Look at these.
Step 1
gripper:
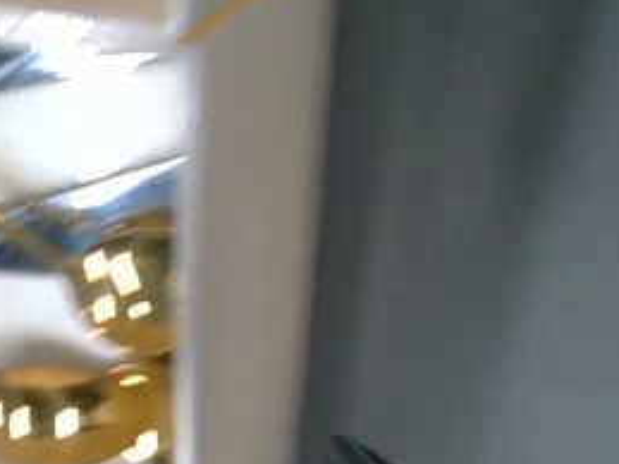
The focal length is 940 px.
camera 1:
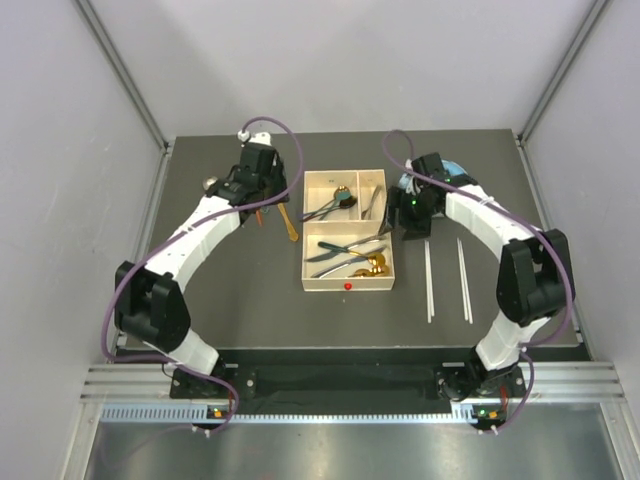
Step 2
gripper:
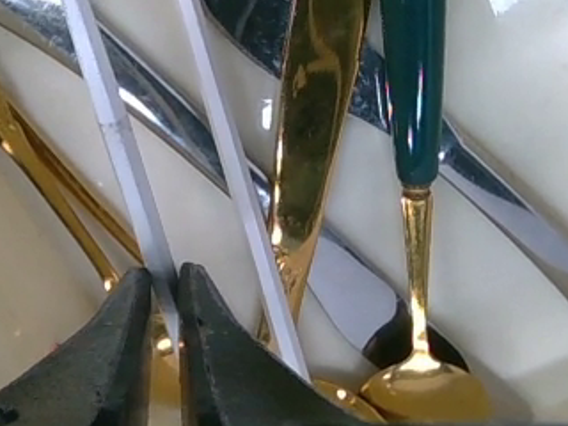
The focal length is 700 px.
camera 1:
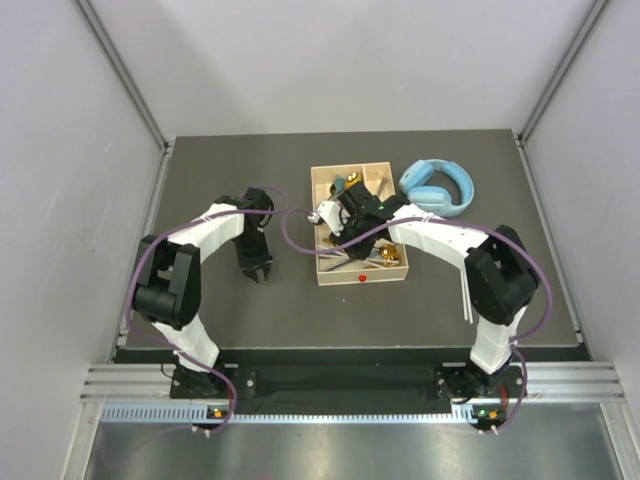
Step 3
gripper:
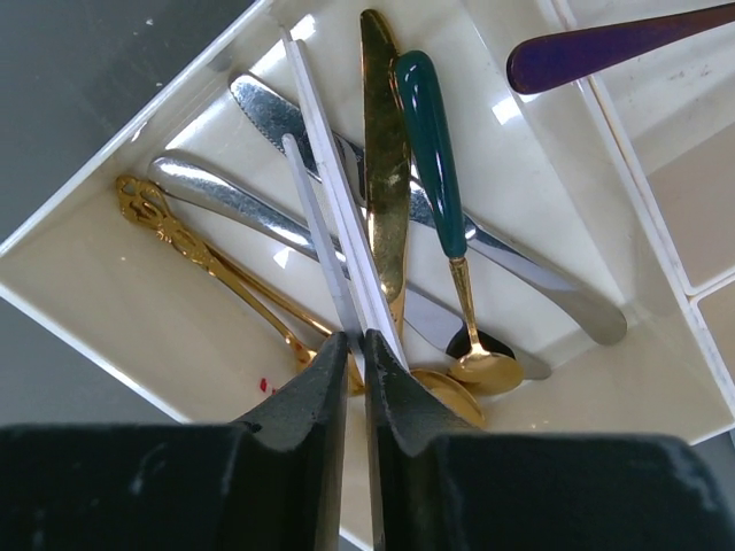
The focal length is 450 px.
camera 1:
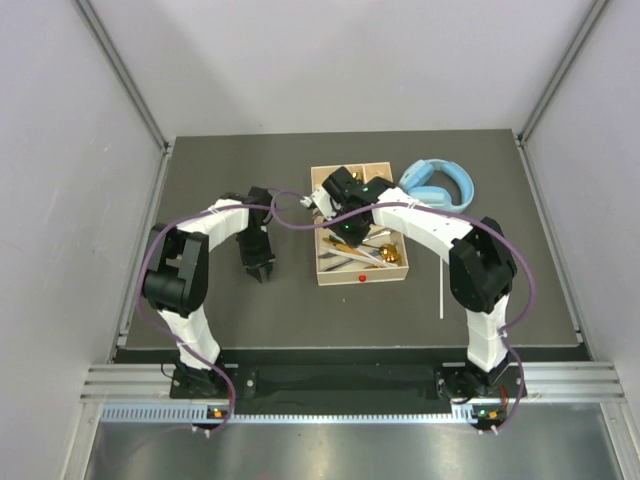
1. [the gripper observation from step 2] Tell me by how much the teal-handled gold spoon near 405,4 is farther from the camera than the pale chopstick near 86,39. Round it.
0.03 m
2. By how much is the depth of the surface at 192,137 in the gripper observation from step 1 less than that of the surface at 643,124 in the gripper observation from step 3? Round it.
0.06 m
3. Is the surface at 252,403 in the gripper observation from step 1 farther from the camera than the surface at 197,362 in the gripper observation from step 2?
yes
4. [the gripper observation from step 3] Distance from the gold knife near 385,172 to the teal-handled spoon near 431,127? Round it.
0.03 m
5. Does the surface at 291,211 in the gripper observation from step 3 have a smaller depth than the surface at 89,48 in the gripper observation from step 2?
no
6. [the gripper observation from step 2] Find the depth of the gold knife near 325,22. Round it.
0.17 m
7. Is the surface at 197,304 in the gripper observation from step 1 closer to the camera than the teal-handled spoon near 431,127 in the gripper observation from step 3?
yes
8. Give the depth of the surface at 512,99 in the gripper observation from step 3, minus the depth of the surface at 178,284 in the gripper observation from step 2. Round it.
0.04 m
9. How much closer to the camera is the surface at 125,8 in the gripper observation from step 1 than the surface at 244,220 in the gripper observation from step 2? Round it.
0.06 m
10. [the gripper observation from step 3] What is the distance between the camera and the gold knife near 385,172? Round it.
0.18 m
